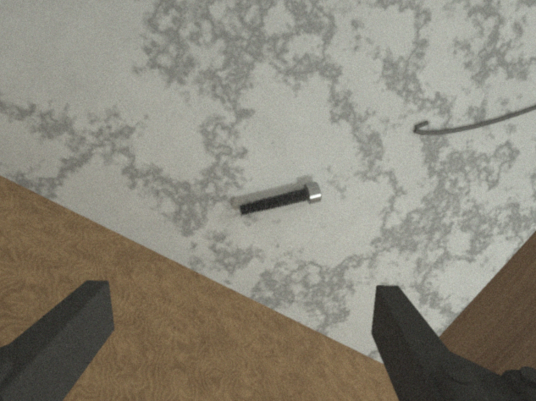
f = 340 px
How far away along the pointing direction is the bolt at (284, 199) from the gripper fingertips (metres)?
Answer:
about 0.279 m
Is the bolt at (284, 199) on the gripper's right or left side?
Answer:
right
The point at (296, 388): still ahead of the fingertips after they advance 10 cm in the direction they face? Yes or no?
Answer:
yes
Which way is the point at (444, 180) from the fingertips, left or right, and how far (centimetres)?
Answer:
right 22.9 cm
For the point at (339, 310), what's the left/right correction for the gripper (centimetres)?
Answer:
right 9.9 cm
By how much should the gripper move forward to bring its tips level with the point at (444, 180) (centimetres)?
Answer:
about 34.2 cm
